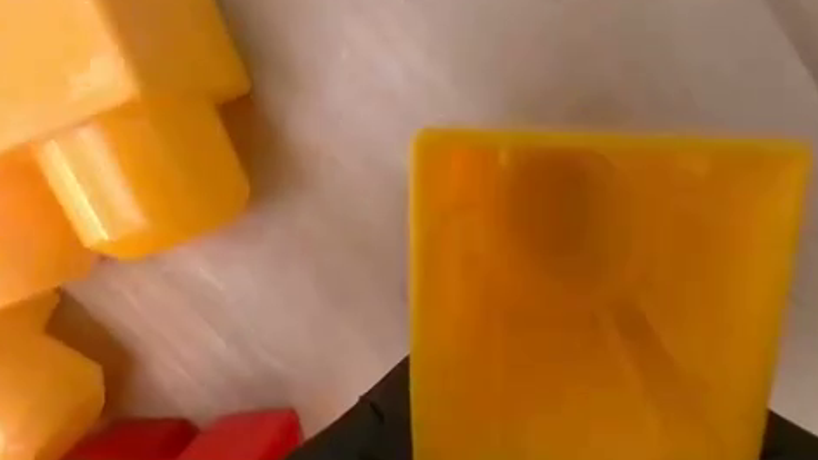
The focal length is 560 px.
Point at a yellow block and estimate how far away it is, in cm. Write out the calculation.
Location: (605, 242)
Edge pixels: (412, 351), (775, 351)
Span in the image = 775 - 412 = 363 px
Real span: about 3.7 cm
Depth = focal length * real span / span in the image = 560 * 3.7 / 363 = 5.7 cm
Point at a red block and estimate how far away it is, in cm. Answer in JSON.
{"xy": [249, 440], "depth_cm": 11.1}
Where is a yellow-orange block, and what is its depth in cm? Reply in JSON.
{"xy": [84, 70], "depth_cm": 7.1}
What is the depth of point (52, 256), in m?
0.091
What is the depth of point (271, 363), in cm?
11.6
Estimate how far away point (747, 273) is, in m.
0.055
